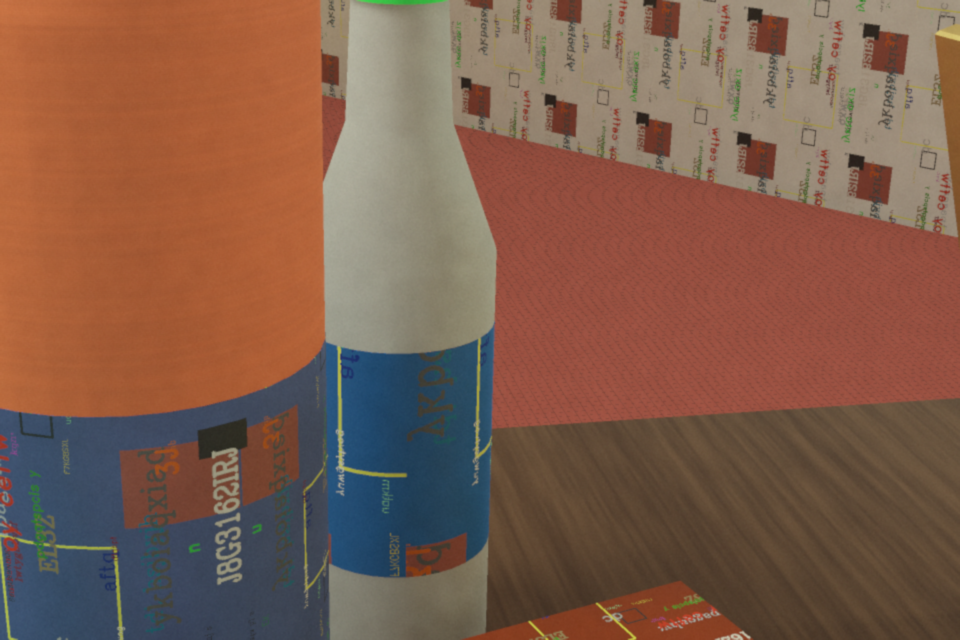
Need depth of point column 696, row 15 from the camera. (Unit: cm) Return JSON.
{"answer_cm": 343.3}
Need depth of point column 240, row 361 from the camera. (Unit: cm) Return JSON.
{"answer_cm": 30.4}
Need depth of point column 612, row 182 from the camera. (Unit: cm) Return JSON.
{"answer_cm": 349.6}
